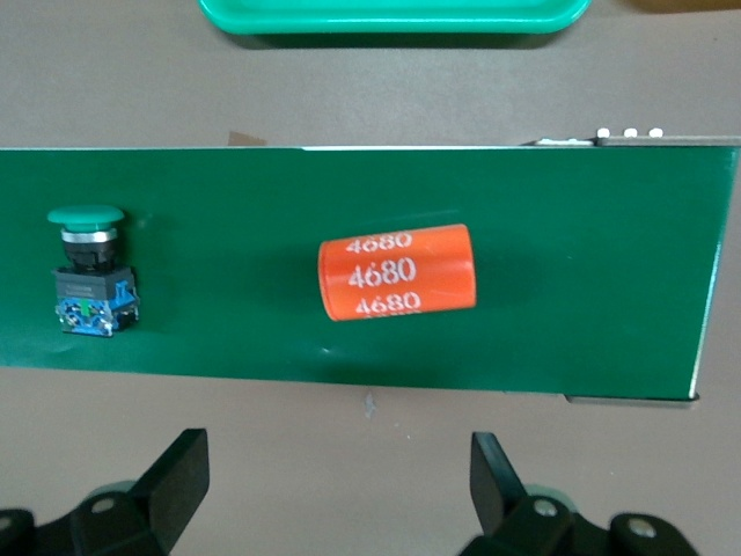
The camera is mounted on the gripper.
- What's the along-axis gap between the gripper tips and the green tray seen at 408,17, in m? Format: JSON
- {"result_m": 0.143}
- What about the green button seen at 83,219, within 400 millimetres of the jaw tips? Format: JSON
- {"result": true}
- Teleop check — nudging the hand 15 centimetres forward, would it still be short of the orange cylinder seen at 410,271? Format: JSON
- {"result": false}
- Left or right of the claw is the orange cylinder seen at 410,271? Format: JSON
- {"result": "right"}
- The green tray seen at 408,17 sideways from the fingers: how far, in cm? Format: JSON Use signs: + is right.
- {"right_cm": 3.4}
